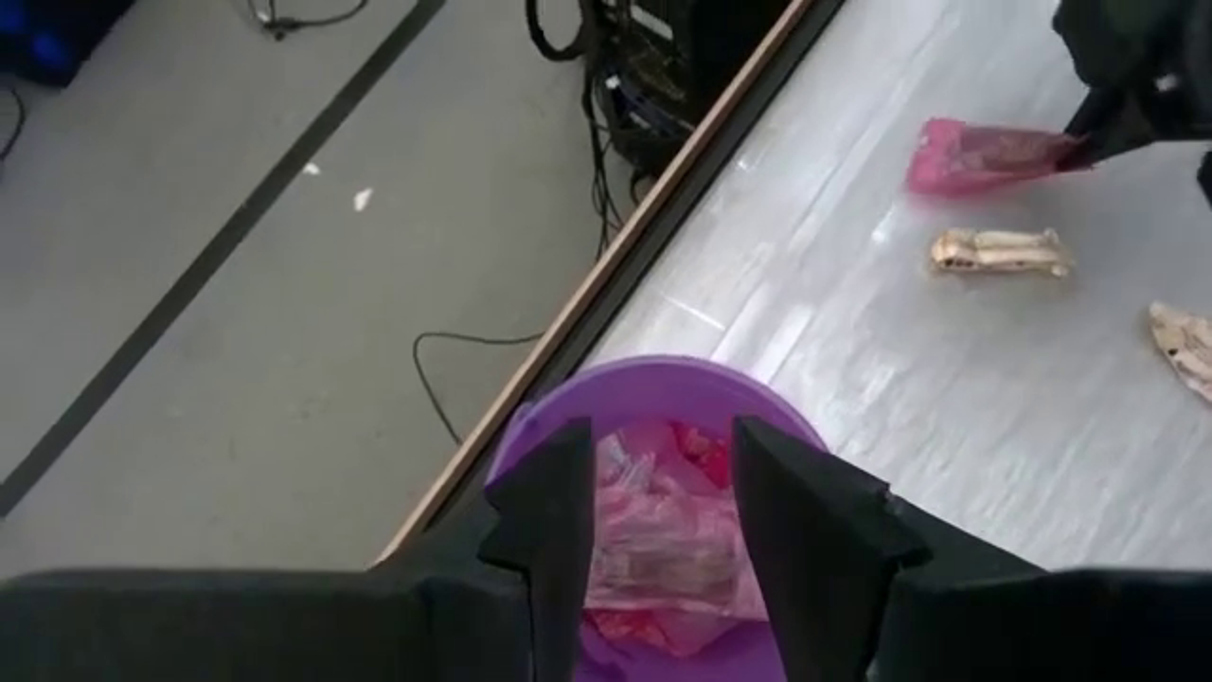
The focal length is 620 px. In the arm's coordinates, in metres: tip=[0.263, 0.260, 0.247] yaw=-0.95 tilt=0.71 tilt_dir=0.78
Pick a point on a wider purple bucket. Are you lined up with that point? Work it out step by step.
Wider purple bucket: pixel (658, 387)
Where the gripper would land if lowered straight down: (689, 525)
Error right in the picture ≈ -0.010 m
Error up in the picture ≈ 0.058 m
Picture right, in the arm's axes = (cos(yaw), sin(yaw)) = (cos(-0.95), sin(-0.95)) = (0.582, -0.813)
Picture up, in the arm's axes = (-sin(yaw), cos(yaw)) = (0.813, 0.582)
Move = error right × picture right + error up × picture up = -0.010 × (0.582, -0.813) + 0.058 × (0.813, 0.582) = (0.041, 0.042) m
Goal = tip + move = (0.263, 0.260) + (0.041, 0.042) = (0.304, 0.302) m
Length of the move = √(0.041² + 0.042²) = 0.059 m
Lined up (within 0.02 m)? 0.059 ≥ 0.02, so no
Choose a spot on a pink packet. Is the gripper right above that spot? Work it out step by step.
Pink packet: pixel (974, 160)
Where the gripper would land if lowered straight down: (689, 525)
Error right in the picture ≈ 0.180 m
Error up in the picture ≈ 0.211 m
Picture right, in the arm's axes = (cos(yaw), sin(yaw)) = (cos(-0.95), sin(-0.95)) = (0.582, -0.813)
Picture up, in the arm's axes = (-sin(yaw), cos(yaw)) = (0.813, 0.582)
Move = error right × picture right + error up × picture up = 0.180 × (0.582, -0.813) + 0.211 × (0.813, 0.582) = (0.276, -0.024) m
Goal = tip + move = (0.263, 0.260) + (0.276, -0.024) = (0.539, 0.236) m
Length of the move = √(0.276² + (-0.024)²) = 0.277 m
Lined up (within 0.02 m)? 0.277 ≥ 0.02, so no
